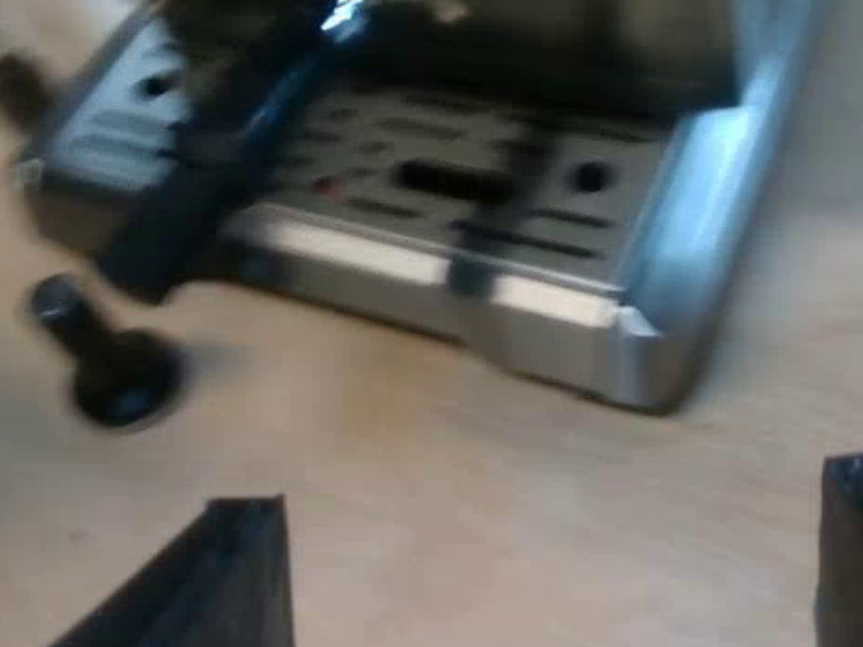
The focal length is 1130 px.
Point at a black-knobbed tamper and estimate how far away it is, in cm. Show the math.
Position in the image: (106, 357)
Endpoints: (36, 321), (168, 405)
Apparent size = sqrt((168 - 36)**2 + (405 - 321)**2) = 156 px
True size ~ 6.9 cm
Distance = focal length * true size / apparent size = 1130 * 6.9 / 156 = 50.0 cm
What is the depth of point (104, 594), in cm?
44.8
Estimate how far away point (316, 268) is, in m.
0.479
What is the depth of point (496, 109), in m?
0.495
